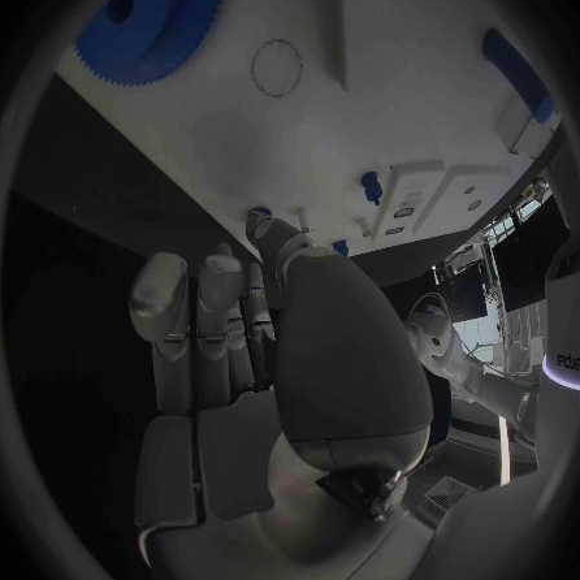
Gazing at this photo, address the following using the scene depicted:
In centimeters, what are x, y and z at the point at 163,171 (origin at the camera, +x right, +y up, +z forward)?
(-8.4, 6.3, 8.7)

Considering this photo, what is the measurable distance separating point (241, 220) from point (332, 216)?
0.091 meters

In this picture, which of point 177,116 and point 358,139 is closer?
point 177,116

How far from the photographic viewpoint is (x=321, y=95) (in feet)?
0.221

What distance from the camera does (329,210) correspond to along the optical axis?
16.1cm

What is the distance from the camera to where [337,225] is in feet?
0.625

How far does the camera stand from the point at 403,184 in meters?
0.121

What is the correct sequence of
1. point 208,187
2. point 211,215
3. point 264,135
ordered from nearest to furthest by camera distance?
point 264,135 < point 208,187 < point 211,215

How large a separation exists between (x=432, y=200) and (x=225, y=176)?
20.8 cm

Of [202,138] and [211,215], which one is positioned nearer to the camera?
[202,138]

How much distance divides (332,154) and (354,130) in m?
0.020

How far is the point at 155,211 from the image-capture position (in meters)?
0.121

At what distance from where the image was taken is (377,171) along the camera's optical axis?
0.390 ft

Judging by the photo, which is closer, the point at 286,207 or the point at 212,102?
the point at 212,102

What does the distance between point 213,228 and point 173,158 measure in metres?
0.086

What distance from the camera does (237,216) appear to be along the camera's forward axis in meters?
0.148

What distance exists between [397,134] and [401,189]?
0.164 feet

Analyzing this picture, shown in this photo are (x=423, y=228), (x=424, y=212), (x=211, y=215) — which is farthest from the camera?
(x=423, y=228)

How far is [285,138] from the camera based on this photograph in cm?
8.9

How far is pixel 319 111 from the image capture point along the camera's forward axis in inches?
2.97

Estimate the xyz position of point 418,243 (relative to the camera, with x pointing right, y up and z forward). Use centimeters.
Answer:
(24.1, 6.9, 27.4)

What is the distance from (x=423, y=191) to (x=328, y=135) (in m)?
0.116

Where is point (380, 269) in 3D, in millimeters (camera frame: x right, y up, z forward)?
(225, 40, 401)
